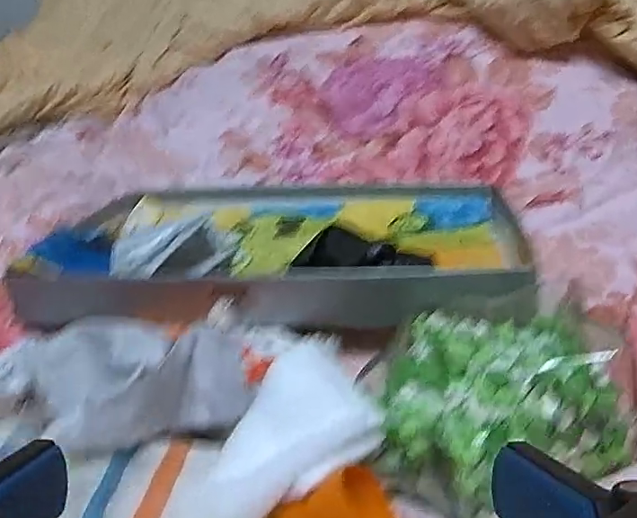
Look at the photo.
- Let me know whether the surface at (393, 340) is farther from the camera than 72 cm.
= no
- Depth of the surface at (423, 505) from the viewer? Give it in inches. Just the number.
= 11.5
